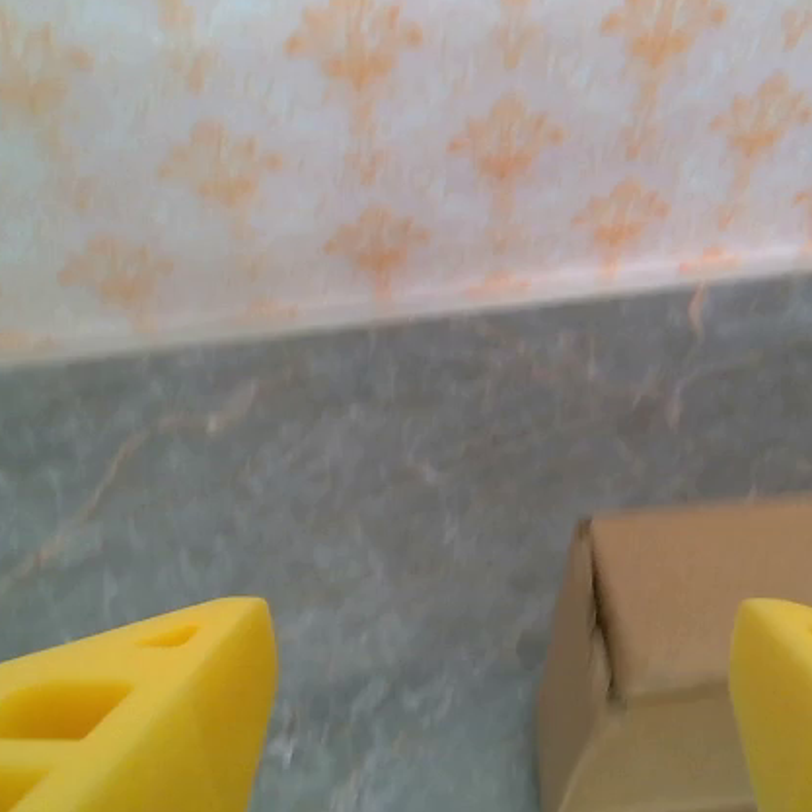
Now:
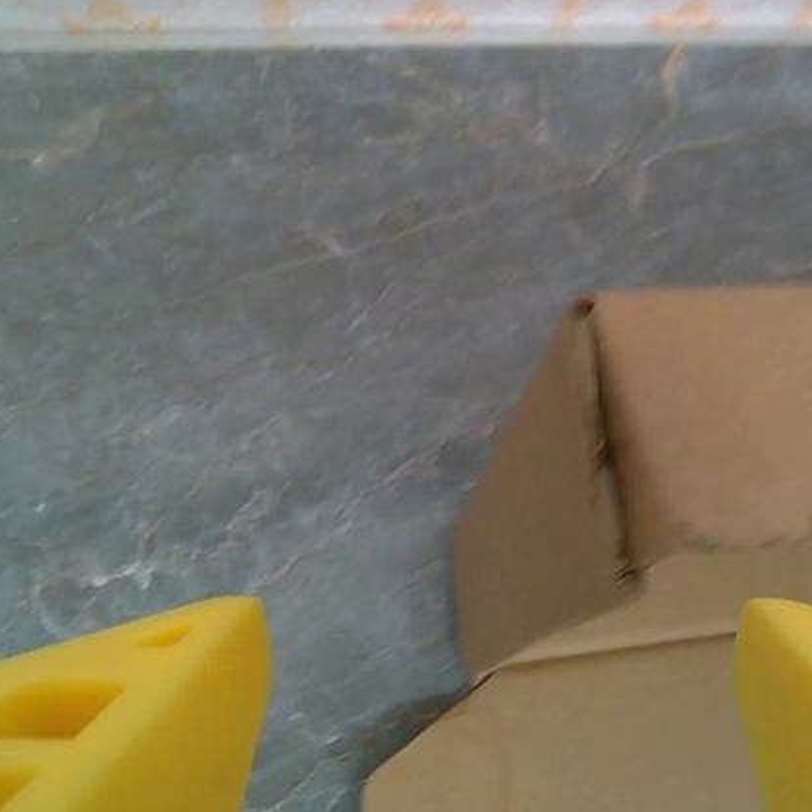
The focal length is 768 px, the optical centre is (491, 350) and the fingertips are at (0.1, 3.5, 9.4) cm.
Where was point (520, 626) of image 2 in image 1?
[563, 768]
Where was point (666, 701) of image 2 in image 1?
out of view
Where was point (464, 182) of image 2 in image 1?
[530, 414]
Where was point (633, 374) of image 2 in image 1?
[617, 573]
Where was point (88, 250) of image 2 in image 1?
[246, 489]
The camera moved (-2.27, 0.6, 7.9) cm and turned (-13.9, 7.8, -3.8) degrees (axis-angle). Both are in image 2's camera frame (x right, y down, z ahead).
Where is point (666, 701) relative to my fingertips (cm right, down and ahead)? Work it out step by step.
In image 1: out of view, so can't triangulate
Depth by eye ≈ 24.4 cm
Right of the camera ≈ 5.6 cm
Down from the camera ≈ 11.3 cm
Offset = (right, down, depth) - fingertips = (5.6, 11.3, 24.4) - (0.1, 3.5, 9.4) = (5.5, 7.8, 15.0) cm
If I closed now, would that point be between the fingertips? no
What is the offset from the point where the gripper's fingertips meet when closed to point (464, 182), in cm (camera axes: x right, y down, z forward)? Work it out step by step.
In image 1: (530, 414)
Lens distortion: small
Corrected for the turn = (530, 414) rotated by (13.9, -7.8, 3.8) degrees = (427, 225)
Parallax in y = 225 - 182 = 43 px
Pixels from centre = 225 - 350 = -125 px
Depth = (focal length × move down - pixels from centre × move ahead) / parallax = (768 × 0.6 - (-125) × 7.9) / 43 = (460.8 - (-987.5)) / 43 = 1448.3 / 43 = 33.7 cm
Right of the camera = (x - centre x) × depth / focal length = (464 - 491) × 33.7 / 768 = -1.2 cm
Down from the camera = (y - centre y) × depth / focal length = (182 - 350) × 33.7 / 768 = -7.4 cm
Offset = (right, down, depth) - fingertips = (-1.2, -7.4, 33.7) - (0.1, 3.5, 9.4) = (-1.3, -10.9, 24.3) cm
If I closed now, would that point be between the fingertips? no
